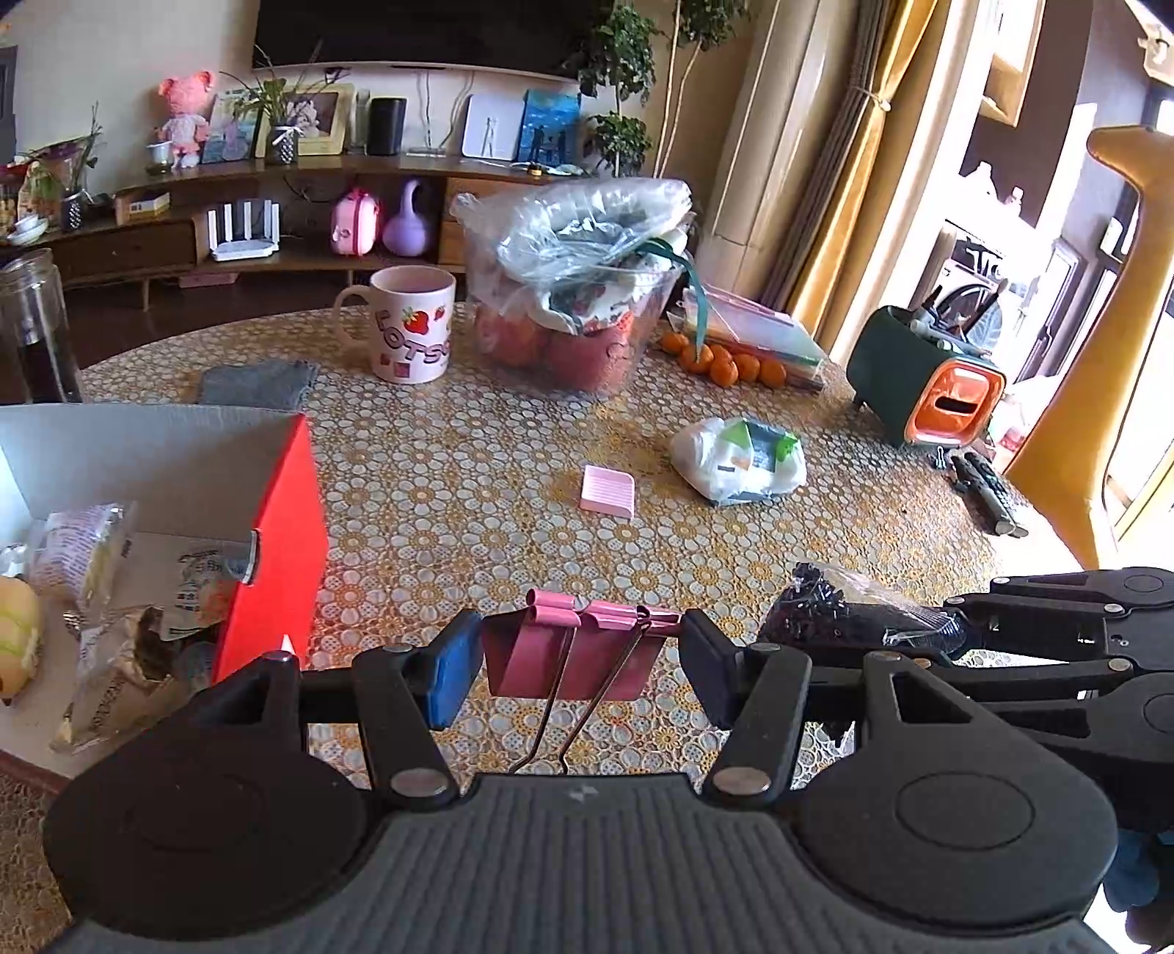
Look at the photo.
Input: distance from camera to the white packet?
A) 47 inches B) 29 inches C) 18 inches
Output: C)
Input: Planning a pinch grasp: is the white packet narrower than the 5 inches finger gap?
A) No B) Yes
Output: B)
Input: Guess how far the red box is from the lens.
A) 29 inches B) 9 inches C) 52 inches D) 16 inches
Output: B)
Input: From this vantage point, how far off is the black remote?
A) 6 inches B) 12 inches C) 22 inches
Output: C)
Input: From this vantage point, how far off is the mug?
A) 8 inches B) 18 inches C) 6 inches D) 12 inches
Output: B)
